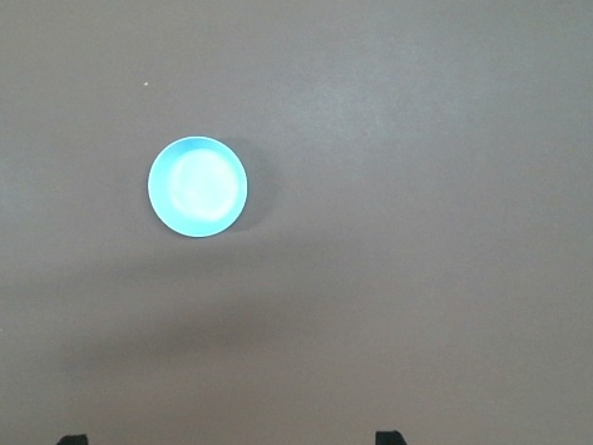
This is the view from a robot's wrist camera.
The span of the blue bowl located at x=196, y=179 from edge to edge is 11.9 cm.
